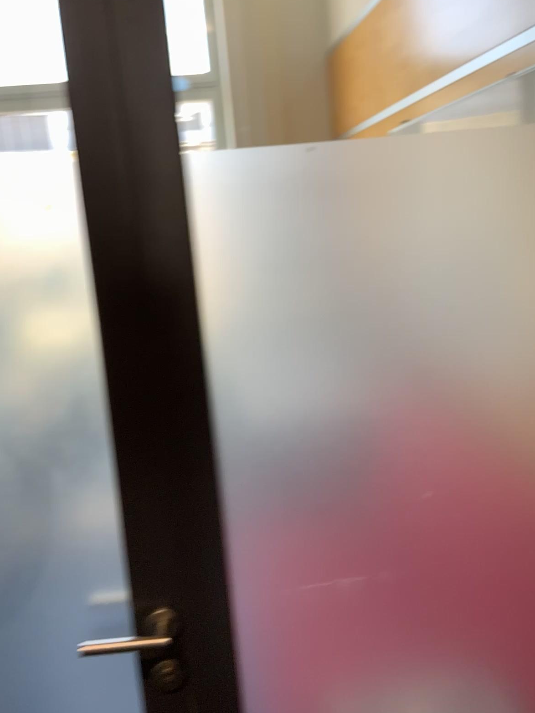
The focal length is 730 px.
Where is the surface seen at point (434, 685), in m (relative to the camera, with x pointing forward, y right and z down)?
(1.26, 0.28, 0.56)

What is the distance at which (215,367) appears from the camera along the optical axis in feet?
3.70

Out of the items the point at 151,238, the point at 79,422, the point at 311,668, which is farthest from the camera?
the point at 311,668

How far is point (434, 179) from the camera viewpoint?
44.2 inches

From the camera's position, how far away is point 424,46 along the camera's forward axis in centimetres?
290

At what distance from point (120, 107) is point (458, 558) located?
2.91 feet

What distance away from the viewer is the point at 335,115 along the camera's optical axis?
445 cm

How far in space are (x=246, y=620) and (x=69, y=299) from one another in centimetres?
58

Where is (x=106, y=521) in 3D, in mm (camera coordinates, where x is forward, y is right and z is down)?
(1167, -253, 259)

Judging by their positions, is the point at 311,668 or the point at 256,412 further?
the point at 311,668

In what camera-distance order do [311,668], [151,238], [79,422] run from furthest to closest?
[311,668], [79,422], [151,238]

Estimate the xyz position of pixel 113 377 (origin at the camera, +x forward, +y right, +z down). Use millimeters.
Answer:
(1109, -232, 32)

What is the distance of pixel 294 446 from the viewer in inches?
45.7

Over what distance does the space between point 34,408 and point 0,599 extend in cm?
31

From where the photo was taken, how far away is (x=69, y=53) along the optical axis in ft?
3.35

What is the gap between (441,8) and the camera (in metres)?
2.70

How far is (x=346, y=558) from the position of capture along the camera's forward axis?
1203mm

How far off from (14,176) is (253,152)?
1.15 ft

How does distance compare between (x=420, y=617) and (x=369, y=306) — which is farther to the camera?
(x=420, y=617)

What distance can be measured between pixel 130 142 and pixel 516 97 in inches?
62.4

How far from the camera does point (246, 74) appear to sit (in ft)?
15.3

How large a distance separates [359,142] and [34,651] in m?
0.95

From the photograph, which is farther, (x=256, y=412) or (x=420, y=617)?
(x=420, y=617)
